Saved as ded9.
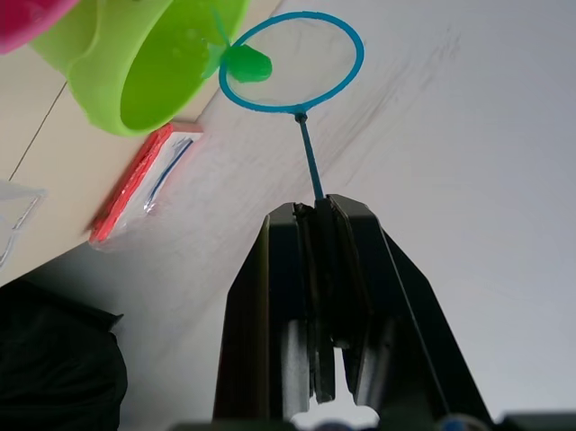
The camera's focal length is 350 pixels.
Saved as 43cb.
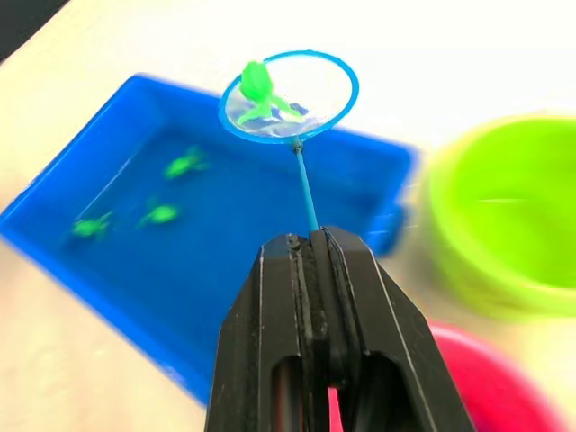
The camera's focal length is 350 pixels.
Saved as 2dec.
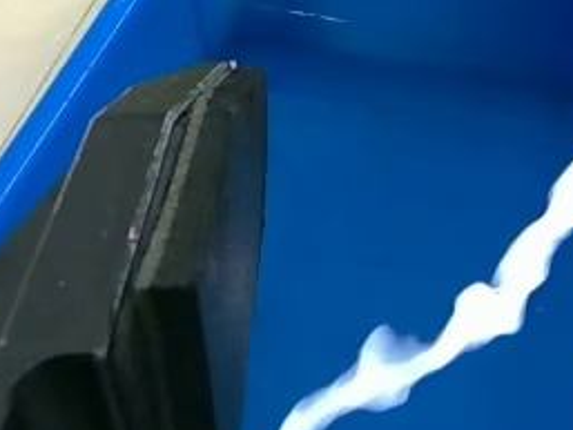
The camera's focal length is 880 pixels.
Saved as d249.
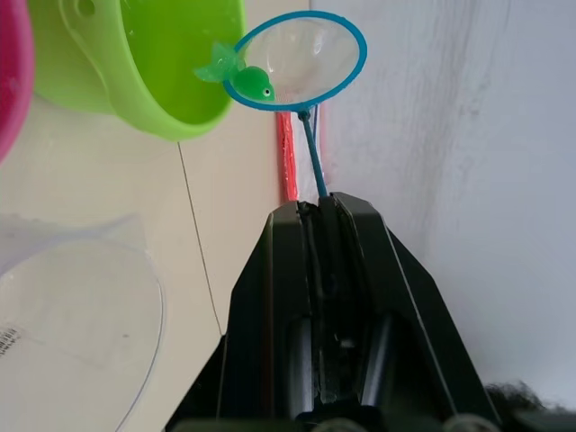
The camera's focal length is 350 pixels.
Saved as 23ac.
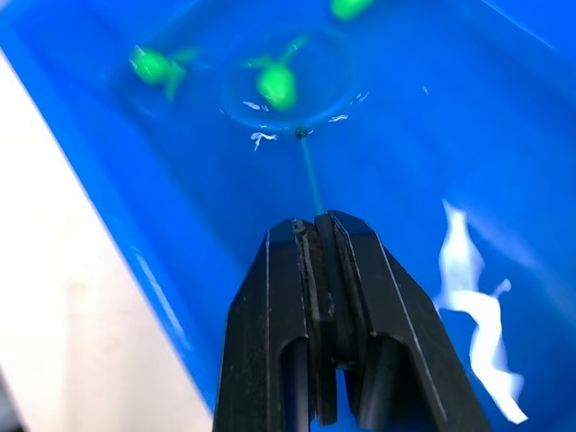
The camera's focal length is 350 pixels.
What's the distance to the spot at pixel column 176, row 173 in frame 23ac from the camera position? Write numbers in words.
one hundred seventy-six millimetres

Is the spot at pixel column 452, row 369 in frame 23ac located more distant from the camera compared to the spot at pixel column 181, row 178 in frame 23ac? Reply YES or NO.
NO

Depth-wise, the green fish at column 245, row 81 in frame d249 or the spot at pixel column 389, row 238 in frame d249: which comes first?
the spot at pixel column 389, row 238 in frame d249

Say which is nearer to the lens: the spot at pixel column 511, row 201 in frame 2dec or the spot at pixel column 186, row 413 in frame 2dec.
the spot at pixel column 186, row 413 in frame 2dec

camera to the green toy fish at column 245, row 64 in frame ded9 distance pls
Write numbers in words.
one hundred eighty-three millimetres

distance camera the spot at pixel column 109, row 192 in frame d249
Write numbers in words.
two hundred forty-three millimetres

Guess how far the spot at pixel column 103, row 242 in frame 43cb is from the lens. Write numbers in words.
three hundred nineteen millimetres

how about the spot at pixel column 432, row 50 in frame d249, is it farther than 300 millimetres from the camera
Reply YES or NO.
YES

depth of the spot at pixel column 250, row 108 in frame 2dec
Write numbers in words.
eighty-five millimetres

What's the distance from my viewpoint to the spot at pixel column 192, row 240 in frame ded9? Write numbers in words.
seven hundred fifty-four millimetres

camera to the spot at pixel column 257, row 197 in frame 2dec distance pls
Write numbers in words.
ninety millimetres

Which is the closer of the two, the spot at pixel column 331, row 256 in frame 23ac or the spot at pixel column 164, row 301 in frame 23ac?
the spot at pixel column 331, row 256 in frame 23ac

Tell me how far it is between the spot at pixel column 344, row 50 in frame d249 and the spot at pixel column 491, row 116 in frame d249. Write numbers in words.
five hundred twenty-five millimetres

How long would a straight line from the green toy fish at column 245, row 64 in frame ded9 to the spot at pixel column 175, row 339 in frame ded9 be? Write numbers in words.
eight hundred thirty-four millimetres

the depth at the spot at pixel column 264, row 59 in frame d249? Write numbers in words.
one hundred eighty millimetres

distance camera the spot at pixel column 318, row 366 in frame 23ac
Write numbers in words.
sixty-one millimetres

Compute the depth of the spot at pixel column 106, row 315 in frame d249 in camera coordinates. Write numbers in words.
two hundred forty-eight millimetres

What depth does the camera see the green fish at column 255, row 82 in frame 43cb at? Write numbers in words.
one hundred ninety-three millimetres

